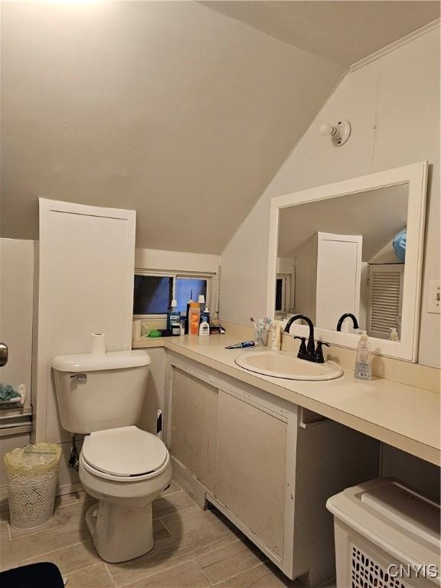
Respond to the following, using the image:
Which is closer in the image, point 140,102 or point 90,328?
point 140,102

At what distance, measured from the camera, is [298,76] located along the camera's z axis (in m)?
1.81

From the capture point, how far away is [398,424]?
1.12m

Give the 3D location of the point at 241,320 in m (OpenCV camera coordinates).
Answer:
(0.13, 0.17, 2.50)

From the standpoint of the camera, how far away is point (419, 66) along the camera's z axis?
1.54 m

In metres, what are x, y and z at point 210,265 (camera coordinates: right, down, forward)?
(-0.07, -0.20, 2.73)

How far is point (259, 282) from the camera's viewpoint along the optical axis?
2346 millimetres

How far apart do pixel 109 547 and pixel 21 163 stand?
1701 mm

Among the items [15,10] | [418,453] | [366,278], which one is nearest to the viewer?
[418,453]

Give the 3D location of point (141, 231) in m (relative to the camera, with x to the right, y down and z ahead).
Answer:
(-0.47, -0.37, 2.36)

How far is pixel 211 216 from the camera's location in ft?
7.92

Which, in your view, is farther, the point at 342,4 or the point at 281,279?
the point at 281,279

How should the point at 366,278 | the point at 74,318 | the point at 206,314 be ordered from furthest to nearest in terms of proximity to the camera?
the point at 206,314 → the point at 74,318 → the point at 366,278

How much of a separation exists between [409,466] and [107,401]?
1357 mm

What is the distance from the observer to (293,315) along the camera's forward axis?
81.5 inches

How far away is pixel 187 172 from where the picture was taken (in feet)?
6.93

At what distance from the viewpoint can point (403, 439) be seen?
1057 mm

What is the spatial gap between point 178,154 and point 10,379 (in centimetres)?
149

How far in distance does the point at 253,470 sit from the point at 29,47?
1844mm

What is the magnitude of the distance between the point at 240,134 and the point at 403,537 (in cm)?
178

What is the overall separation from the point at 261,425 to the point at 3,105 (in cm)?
165

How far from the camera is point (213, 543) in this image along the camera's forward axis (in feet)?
5.72

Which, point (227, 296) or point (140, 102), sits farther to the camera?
point (227, 296)
